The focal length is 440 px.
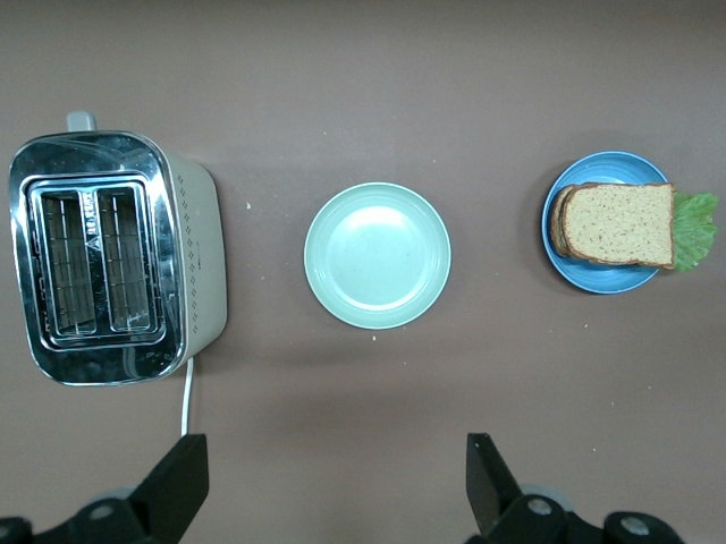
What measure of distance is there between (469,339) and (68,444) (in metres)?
0.588

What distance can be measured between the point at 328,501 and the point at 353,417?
13.3cm

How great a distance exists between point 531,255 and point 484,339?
13.8cm

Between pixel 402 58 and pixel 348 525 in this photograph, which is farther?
pixel 348 525

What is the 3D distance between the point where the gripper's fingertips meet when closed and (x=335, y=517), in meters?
0.566

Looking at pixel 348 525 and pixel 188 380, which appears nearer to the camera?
pixel 188 380

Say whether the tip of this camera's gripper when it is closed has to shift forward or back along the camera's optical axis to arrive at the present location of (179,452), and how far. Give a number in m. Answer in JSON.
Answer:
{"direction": "back", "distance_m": 0.030}

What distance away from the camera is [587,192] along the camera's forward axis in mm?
590

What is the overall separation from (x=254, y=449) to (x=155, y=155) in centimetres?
42.5

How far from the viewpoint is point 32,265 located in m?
0.410

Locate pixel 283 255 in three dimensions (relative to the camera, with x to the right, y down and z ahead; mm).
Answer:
(-116, -30, 609)

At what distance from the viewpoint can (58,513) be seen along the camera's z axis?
62.3 cm

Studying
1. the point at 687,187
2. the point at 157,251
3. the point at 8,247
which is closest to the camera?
the point at 157,251

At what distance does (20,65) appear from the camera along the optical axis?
568mm

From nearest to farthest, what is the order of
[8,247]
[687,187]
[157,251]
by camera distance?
[157,251] < [8,247] < [687,187]

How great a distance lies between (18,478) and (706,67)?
1133 millimetres

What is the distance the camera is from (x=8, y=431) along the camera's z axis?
608 millimetres

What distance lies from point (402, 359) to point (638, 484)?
1.375 feet

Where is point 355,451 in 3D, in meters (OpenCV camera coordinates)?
(-0.017, 0.255, 0.639)

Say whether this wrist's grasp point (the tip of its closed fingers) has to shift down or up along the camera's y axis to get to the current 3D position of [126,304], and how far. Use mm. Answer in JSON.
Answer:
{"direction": "up", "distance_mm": 35}

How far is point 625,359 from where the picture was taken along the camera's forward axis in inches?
25.65

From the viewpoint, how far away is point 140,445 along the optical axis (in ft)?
2.035

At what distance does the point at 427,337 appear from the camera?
0.631m

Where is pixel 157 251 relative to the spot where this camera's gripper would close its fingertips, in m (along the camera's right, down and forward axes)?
(-0.190, -0.087, 0.253)

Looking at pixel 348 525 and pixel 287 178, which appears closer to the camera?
pixel 287 178

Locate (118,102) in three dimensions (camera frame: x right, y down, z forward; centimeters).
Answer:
(-33.1, -23.3, 57.9)

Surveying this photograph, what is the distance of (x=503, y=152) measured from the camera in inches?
24.20
